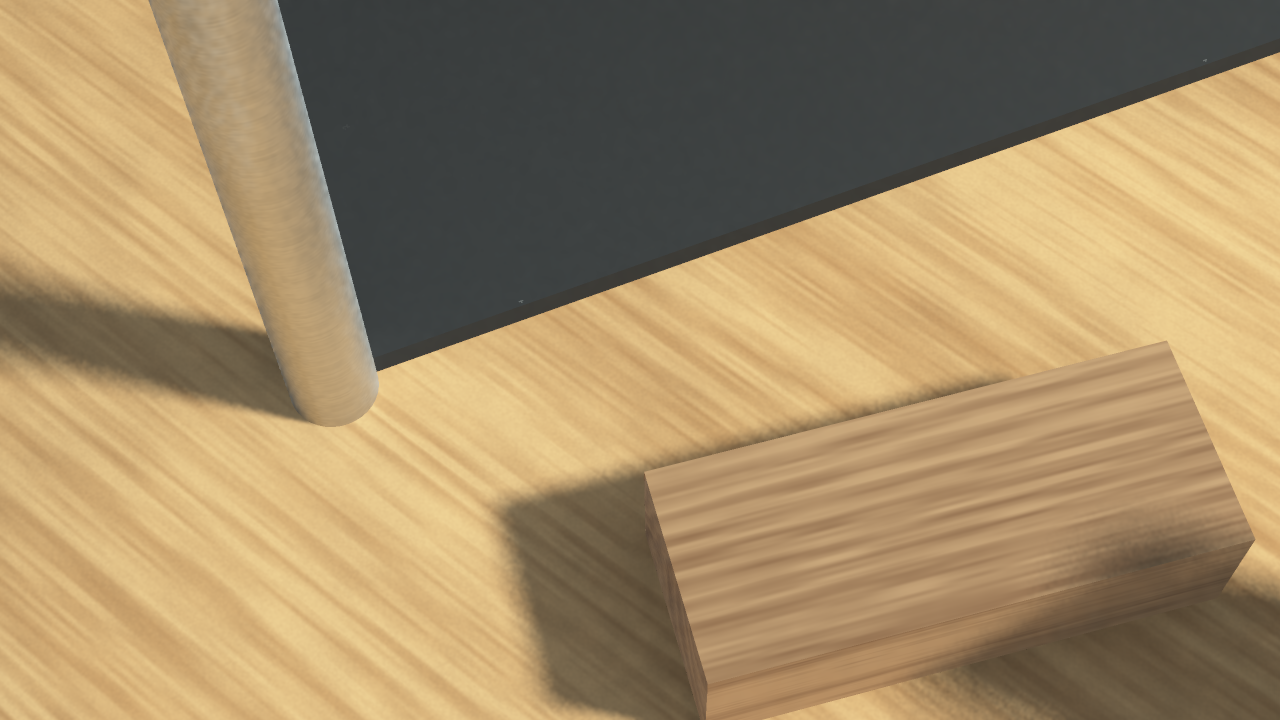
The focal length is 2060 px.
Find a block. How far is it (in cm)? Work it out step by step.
Location: (941, 534)
Edge pixels: (667, 605), (1218, 458)
Apparent size = √((1218 − 667)² + (605 − 458)²) = 570 px
Actual size ≈ 9.8 cm
Depth = focal length × actual size ÷ apparent size = 2060 × 9.8 ÷ 570 = 35.4 cm
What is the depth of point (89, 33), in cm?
43.1
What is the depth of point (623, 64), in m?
0.419
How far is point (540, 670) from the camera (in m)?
0.365
